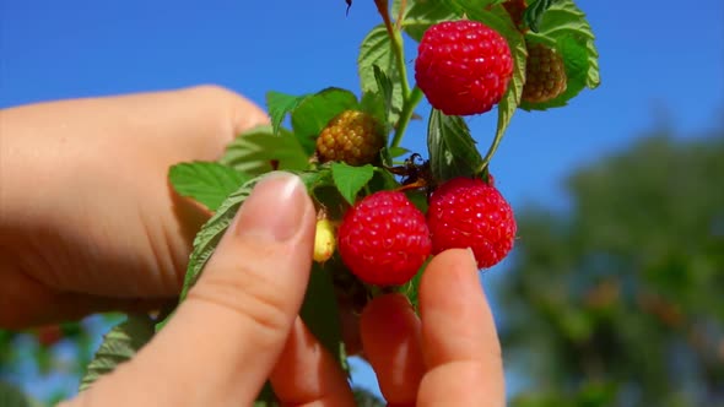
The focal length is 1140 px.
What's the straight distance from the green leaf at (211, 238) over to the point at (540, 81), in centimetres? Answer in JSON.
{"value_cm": 8.0}

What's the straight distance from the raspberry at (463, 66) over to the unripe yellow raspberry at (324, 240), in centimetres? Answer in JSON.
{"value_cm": 4.9}

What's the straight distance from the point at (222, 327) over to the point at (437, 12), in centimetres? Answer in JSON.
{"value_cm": 9.5}

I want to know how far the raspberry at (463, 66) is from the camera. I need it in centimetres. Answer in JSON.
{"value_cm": 23.8}

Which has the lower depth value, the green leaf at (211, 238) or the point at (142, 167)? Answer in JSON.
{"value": "green leaf at (211, 238)"}

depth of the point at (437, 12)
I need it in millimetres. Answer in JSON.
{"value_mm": 271}

